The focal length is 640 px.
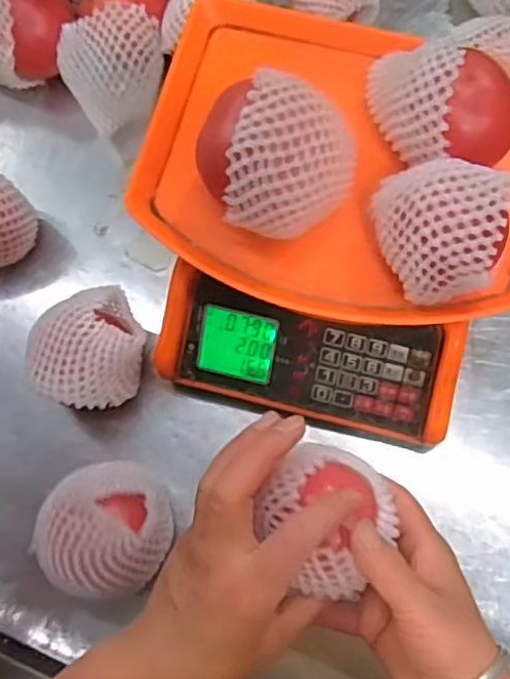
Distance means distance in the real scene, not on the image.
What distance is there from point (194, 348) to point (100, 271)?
130mm

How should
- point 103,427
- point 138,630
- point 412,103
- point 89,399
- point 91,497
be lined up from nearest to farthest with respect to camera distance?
1. point 138,630
2. point 412,103
3. point 91,497
4. point 89,399
5. point 103,427

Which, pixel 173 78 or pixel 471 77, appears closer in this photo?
pixel 471 77

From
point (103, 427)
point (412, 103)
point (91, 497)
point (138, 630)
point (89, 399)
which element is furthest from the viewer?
point (103, 427)

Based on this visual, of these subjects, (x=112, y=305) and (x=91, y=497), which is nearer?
(x=91, y=497)

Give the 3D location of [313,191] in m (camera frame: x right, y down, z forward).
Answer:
(0.037, -0.092, 0.406)

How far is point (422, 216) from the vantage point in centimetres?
37.5

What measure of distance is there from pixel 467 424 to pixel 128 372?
0.278 metres

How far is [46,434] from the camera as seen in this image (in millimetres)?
548

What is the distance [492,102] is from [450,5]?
28.1 centimetres

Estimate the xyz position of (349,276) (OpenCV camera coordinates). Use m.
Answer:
(0.065, -0.043, 0.442)

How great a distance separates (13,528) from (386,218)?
381 mm

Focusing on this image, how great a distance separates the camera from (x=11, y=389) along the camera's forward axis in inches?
21.86

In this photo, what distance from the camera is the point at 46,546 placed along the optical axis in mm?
463

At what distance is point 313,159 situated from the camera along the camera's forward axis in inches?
15.66

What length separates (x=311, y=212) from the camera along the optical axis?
16.40 inches

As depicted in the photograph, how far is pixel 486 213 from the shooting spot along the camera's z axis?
0.358 m

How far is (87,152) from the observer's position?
24.51 inches

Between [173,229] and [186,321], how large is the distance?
7.4 cm

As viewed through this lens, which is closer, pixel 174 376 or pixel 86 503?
pixel 86 503

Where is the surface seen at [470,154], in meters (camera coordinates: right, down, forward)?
(0.136, -0.117, 0.402)

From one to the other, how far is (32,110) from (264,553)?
509mm

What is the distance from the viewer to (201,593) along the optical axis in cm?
31.4
